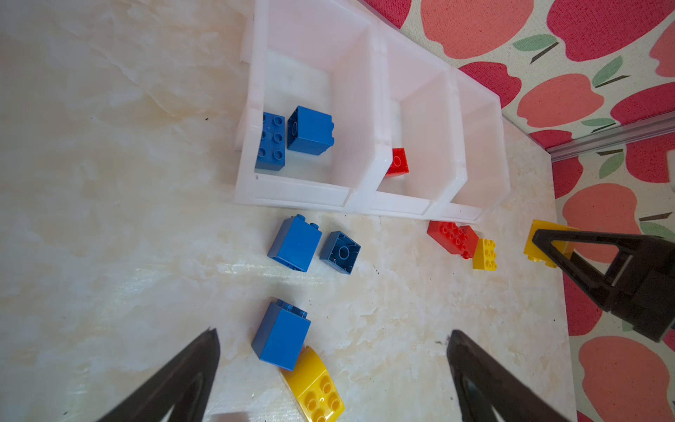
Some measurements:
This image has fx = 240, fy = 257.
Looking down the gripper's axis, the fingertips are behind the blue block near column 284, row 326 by 2.8 in.
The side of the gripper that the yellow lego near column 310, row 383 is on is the left.
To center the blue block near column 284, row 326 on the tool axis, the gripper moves 1.6 in left and 3.3 in down.
